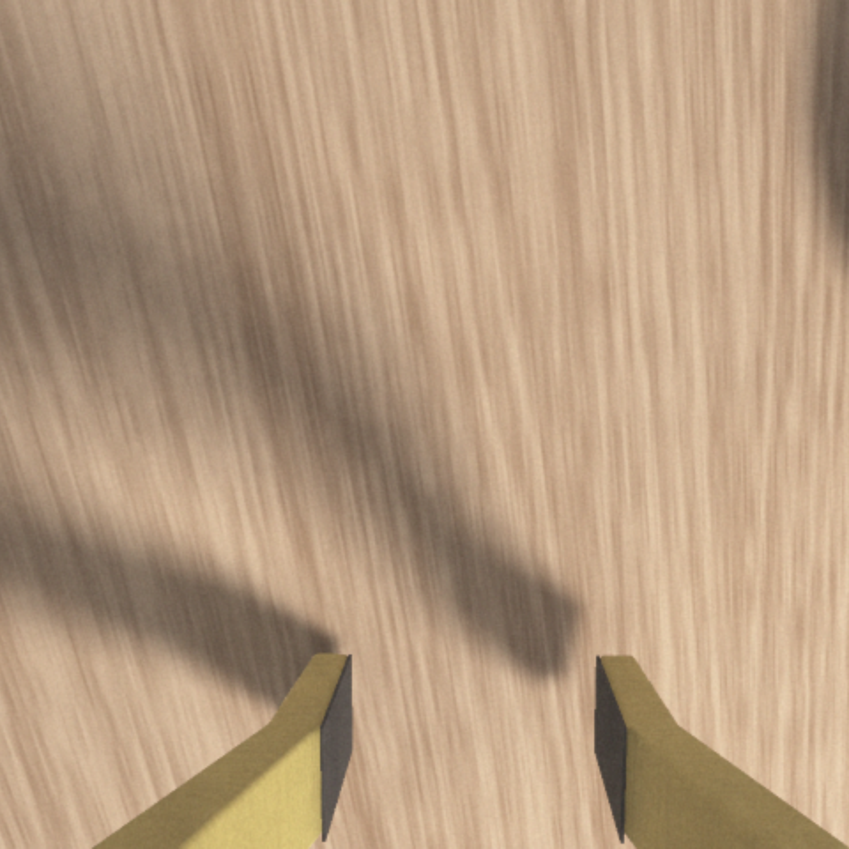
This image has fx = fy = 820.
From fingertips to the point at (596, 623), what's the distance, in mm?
31 millimetres
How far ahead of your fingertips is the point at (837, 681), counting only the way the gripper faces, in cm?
2.5 centimetres
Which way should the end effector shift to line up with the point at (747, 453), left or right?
right
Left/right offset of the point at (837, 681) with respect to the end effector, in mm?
85 millimetres to the right
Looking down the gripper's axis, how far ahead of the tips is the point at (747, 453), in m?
0.009 metres
